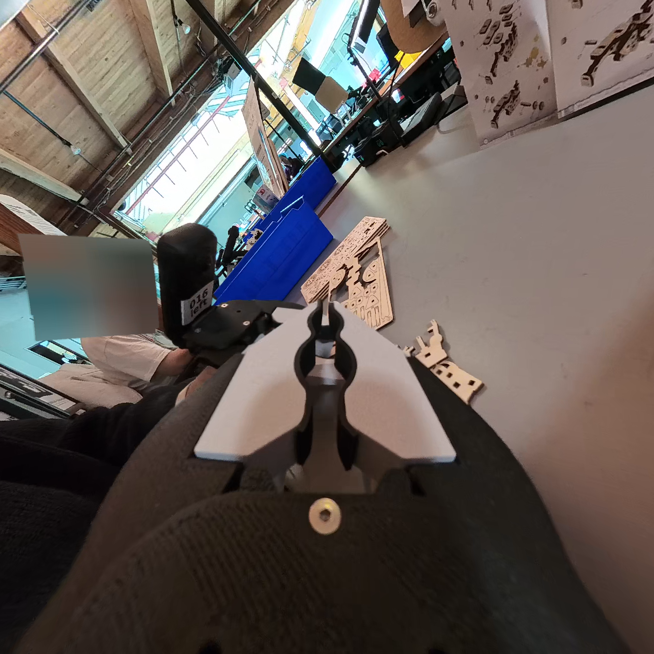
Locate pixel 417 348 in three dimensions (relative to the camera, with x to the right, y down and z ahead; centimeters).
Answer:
(6.9, 1.6, 21.1)

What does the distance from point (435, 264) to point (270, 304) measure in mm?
165

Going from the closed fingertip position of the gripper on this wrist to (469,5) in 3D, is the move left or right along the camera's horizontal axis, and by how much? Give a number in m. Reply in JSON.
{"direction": "right", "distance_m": 0.136}

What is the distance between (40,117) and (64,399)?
15.050ft

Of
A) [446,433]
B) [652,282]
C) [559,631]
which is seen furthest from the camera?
[652,282]

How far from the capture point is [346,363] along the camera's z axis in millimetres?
104

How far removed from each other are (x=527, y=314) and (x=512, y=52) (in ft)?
0.895

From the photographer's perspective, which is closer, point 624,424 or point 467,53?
point 624,424

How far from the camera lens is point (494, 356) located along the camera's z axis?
6.35 inches

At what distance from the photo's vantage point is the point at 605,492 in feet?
0.325

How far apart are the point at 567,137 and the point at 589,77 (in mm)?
44

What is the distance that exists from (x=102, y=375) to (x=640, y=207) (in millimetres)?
1491

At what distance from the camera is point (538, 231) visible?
19.5 cm

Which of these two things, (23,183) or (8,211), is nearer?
(8,211)

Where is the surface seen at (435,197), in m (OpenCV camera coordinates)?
(0.137, -0.164, 0.347)

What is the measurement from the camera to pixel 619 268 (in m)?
0.141

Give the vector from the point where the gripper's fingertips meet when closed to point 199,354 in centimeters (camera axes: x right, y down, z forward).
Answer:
(-10.6, 3.7, 7.5)

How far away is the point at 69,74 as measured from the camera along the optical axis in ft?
9.956

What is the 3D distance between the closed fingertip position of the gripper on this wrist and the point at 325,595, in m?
0.124

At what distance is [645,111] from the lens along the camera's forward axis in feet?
0.618

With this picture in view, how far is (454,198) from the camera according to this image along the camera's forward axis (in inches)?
12.28

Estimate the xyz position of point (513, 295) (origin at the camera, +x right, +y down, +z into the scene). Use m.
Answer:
(0.121, -0.021, 0.177)

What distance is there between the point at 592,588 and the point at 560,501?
0.97 inches

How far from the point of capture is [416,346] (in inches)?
8.41

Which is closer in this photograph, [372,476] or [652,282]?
[372,476]

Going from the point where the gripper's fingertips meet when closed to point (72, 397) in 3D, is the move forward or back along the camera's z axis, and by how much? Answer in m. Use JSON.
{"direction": "forward", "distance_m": 0.774}

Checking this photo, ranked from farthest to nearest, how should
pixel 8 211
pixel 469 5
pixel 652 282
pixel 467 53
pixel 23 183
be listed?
pixel 23 183
pixel 8 211
pixel 467 53
pixel 469 5
pixel 652 282
